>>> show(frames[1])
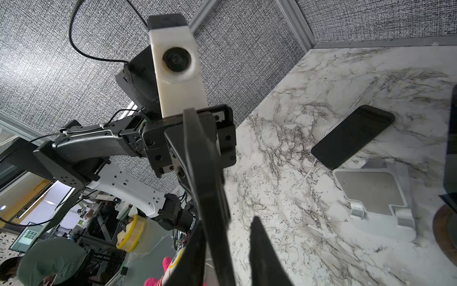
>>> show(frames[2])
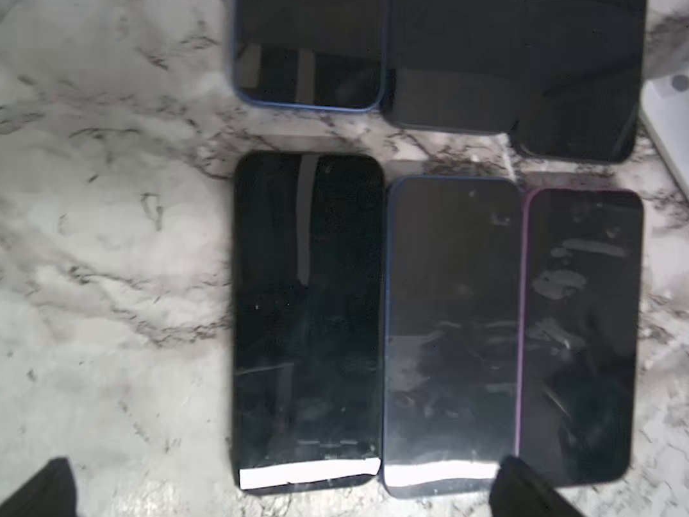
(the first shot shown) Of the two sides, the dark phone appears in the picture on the right.
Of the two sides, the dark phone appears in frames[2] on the right.
